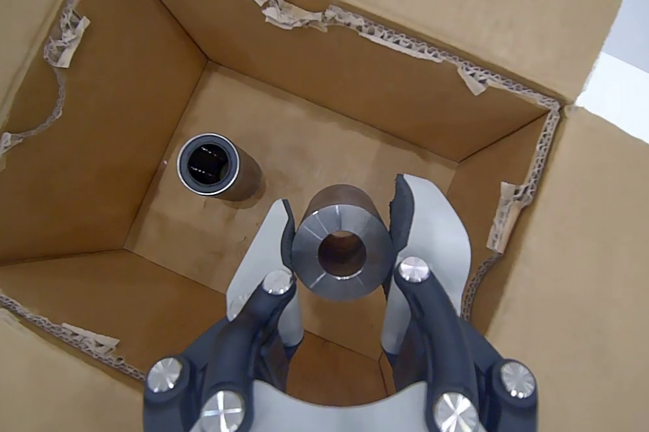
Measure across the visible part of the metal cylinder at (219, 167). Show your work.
Physical span ~ 4.7 cm
Edge pixels: (214, 195), (225, 138)
Span in pixels = sqrt((225 - 214)**2 + (195 - 138)**2) = 58 px
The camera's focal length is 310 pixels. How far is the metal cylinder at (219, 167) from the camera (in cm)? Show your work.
Distance from the camera = focal length * physical span / span in pixels = 310 * 4.7 / 58 = 25.1 cm
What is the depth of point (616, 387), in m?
0.155
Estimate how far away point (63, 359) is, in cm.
15.2
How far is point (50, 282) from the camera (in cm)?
19.5
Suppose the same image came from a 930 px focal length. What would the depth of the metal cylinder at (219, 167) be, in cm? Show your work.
Distance from the camera = focal length * physical span / span in pixels = 930 * 4.7 / 58 = 75.4 cm
